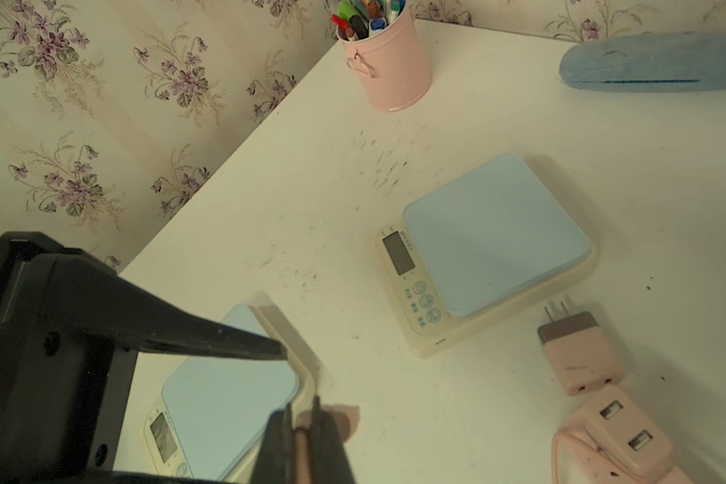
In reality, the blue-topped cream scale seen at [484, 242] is 6.6 inches wide.
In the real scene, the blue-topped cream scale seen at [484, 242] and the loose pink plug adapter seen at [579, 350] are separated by 4.2 inches, point to point.
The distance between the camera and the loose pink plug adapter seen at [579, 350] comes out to 12.9 inches.
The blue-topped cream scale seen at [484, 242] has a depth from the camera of 15.9 inches.
